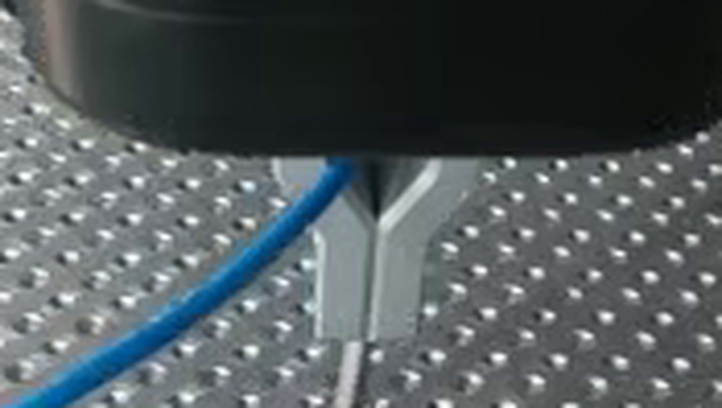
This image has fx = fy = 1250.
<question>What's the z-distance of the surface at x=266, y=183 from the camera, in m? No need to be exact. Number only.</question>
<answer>0.46</answer>
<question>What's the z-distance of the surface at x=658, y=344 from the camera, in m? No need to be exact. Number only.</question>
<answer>0.42</answer>
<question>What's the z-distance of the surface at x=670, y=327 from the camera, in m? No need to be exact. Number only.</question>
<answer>0.43</answer>
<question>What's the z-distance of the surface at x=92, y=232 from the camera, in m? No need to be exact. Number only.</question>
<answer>0.42</answer>
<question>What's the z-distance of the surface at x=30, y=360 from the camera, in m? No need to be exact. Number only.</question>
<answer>0.38</answer>
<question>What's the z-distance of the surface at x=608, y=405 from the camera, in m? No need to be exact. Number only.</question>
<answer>0.40</answer>
